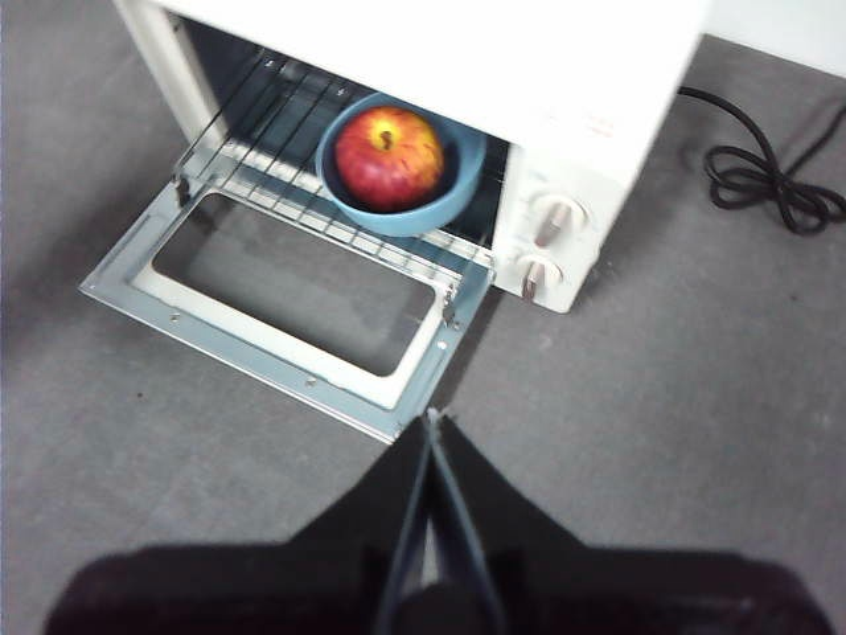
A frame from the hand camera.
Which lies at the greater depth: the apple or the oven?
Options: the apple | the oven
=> the oven
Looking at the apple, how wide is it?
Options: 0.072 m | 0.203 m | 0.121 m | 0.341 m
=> 0.072 m
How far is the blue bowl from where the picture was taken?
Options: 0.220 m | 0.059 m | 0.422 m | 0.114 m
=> 0.422 m
